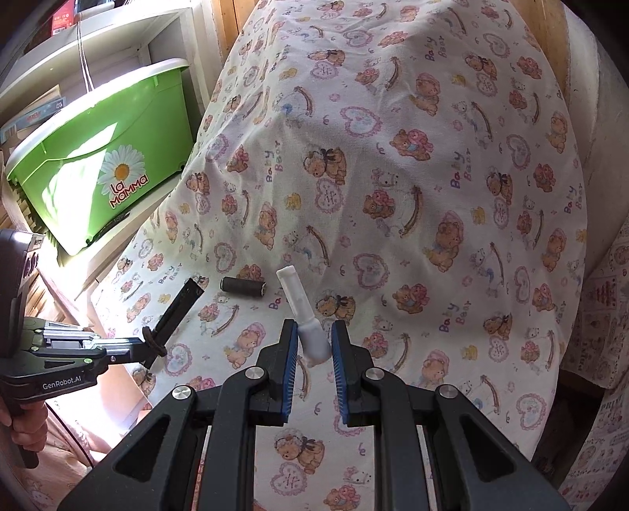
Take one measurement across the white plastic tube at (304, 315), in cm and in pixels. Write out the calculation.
True span ≈ 5.2 cm
Edges: (288, 266), (321, 363)
Apparent span = √((321 - 288)² + (363 - 266)²) = 102 px
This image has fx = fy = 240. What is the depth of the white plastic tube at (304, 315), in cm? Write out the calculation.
Distance = focal length · true span / apparent span = 240 · 5.2 / 102 = 12.2 cm
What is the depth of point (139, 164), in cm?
37.5
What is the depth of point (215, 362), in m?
0.195
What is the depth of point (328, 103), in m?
0.166
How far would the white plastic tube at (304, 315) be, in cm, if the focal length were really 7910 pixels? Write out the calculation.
Distance = focal length · true span / apparent span = 7910 · 5.2 / 102 = 403.3 cm
